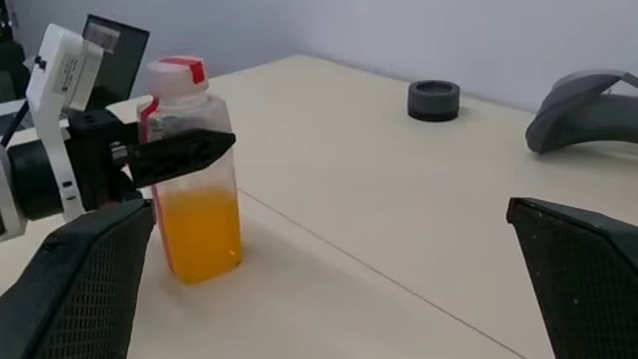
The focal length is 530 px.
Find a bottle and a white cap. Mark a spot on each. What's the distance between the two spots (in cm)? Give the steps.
Bottle: at (195, 204), depth ≈ 36.3 cm
White cap: at (171, 75), depth ≈ 33.1 cm
Difference across the image ≈ 8.4 cm
Depth difference = 36.3 − 33.1 = 3.2 cm
Straight-line distance = √(difference across the image² + depth difference²) = √(8.4² + 3.2²) = 9.0 cm
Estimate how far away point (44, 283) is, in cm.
6.7
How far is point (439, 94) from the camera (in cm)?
63.6
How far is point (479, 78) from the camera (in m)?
0.700
